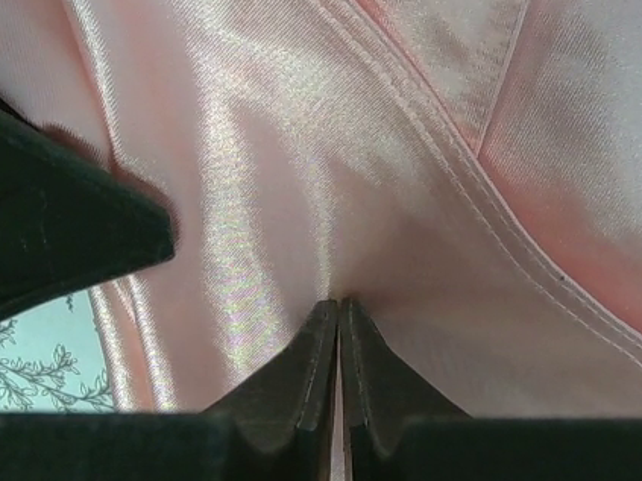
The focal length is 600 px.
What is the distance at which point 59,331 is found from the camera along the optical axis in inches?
7.84

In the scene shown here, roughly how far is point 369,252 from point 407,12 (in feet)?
0.177

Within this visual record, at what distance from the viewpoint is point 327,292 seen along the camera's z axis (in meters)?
0.148

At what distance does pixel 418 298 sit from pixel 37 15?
0.373 ft

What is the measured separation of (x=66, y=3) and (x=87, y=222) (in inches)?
2.40

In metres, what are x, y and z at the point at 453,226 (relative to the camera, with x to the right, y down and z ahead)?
(0.030, -0.003, 0.132)

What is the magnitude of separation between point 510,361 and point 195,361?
8.4 cm

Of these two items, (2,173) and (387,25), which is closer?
(2,173)

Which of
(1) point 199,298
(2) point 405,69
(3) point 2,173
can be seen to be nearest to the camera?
(3) point 2,173

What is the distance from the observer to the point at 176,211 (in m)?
0.152

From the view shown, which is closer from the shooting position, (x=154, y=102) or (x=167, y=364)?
(x=154, y=102)

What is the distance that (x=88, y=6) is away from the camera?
14.3 centimetres

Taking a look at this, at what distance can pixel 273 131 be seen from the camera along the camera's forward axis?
0.140 metres

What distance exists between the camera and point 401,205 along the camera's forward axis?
0.443 feet

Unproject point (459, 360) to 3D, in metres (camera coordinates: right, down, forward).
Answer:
(0.033, 0.029, 0.142)

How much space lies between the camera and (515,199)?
0.421 ft

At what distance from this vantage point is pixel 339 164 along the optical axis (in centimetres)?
13.7
